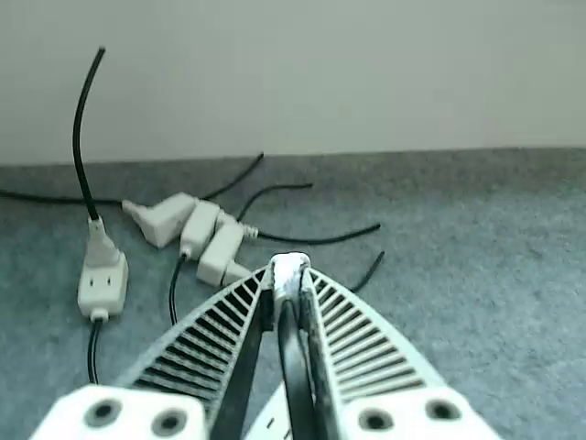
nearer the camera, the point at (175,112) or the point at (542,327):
The point at (542,327).
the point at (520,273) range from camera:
39.8 centimeters.
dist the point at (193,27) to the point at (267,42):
7.0 centimeters.
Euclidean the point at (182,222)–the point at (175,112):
12.7 centimeters.
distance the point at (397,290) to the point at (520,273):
13.2 centimeters.
